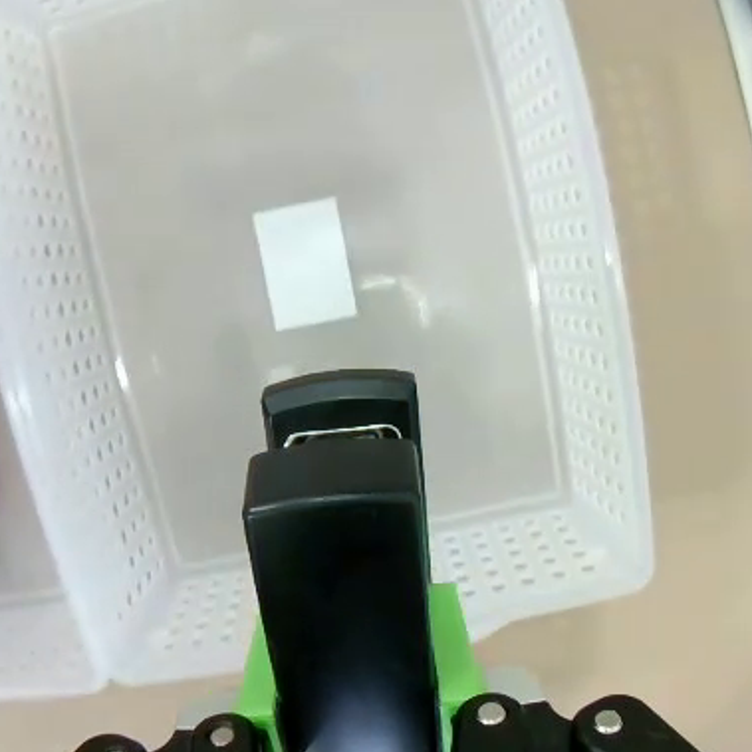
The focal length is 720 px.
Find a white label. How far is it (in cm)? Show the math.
Location: (300, 237)
Endpoints: (294, 207), (317, 323)
Apparent size = sqrt((317 - 294)^2 + (323 - 207)^2) = 118 px
Actual size ≈ 5.1 cm
Depth = focal length * actual size / apparent size = 720 * 5.1 / 118 = 31.1 cm
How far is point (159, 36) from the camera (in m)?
0.276
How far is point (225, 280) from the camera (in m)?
0.302
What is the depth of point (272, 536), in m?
0.104
